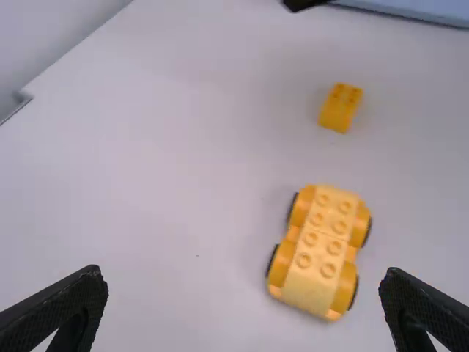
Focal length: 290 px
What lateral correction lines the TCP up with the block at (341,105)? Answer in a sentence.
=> The left/right displacement of the block at (341,105) relative to the tool tip is 3.9 inches right.
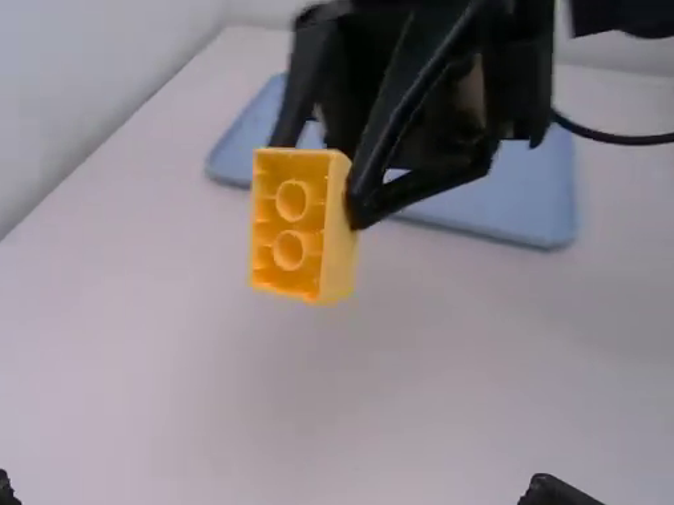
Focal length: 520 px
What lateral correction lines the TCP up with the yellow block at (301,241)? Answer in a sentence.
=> The left/right displacement of the yellow block at (301,241) relative to the tool tip is 0.4 inches right.
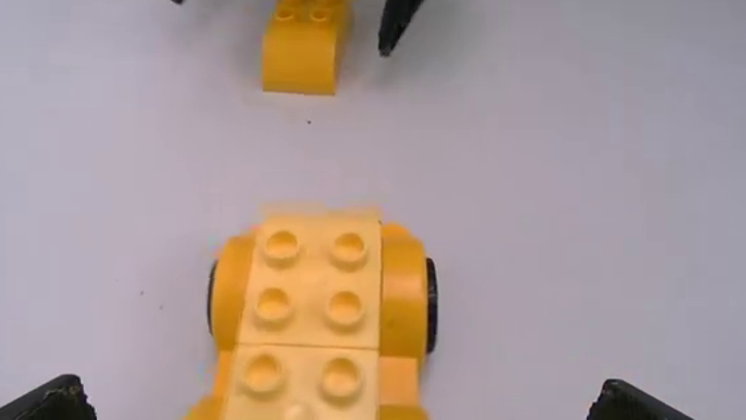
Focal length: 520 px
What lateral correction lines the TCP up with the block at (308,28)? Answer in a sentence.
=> The left/right displacement of the block at (308,28) relative to the tool tip is 0.5 inches left.
